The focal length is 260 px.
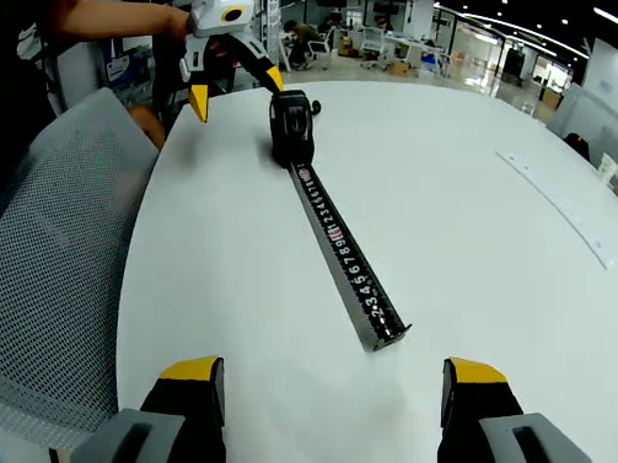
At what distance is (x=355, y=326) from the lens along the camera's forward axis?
0.176 metres

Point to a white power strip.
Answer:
(562, 209)

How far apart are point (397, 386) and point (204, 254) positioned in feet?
0.622

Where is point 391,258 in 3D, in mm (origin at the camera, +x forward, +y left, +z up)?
(217, -71, -24)

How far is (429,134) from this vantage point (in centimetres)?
39.7

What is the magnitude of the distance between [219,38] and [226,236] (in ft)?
0.931

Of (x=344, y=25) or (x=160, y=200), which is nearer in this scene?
(x=160, y=200)

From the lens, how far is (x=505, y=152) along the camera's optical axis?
1.253ft

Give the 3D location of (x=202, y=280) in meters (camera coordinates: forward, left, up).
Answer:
(0.203, 0.090, -0.041)

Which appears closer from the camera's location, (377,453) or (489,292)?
(377,453)

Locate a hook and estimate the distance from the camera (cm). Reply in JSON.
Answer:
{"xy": [386, 337], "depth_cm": 15.6}

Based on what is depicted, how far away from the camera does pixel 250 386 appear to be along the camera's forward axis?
0.480 feet

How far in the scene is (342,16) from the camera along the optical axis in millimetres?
4084

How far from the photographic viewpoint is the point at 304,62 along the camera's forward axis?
138.21 inches

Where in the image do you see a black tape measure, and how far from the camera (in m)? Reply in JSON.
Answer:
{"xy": [291, 125], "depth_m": 0.283}

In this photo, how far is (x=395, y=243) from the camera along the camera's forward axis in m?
0.229

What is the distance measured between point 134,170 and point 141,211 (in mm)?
105

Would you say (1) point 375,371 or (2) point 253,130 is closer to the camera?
(1) point 375,371

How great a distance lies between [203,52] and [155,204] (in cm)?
20.6

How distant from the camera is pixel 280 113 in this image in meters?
0.280
